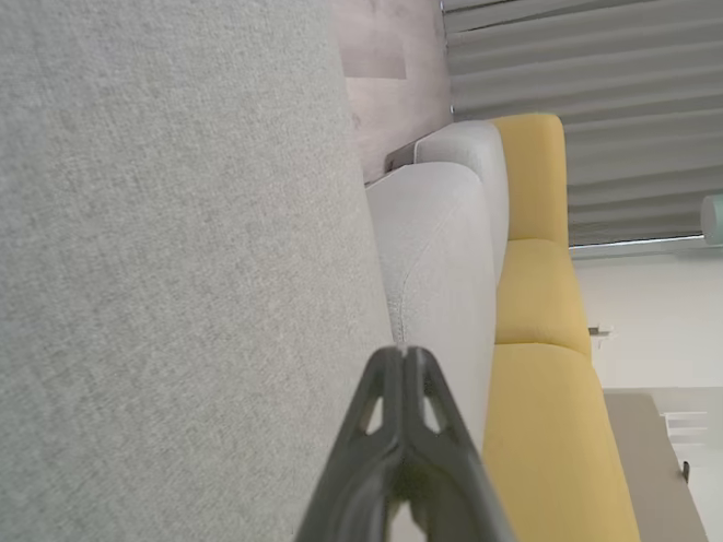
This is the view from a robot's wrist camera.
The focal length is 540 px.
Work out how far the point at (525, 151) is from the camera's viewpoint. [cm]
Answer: approx. 270.9 centimeters
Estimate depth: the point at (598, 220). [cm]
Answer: approx. 351.5 centimeters
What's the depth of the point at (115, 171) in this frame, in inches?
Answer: approx. 6.6 inches
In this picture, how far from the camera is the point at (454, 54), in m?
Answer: approx. 3.425 meters
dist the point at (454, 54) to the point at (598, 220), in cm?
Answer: approx. 142.5 centimeters
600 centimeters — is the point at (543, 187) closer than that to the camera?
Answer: yes
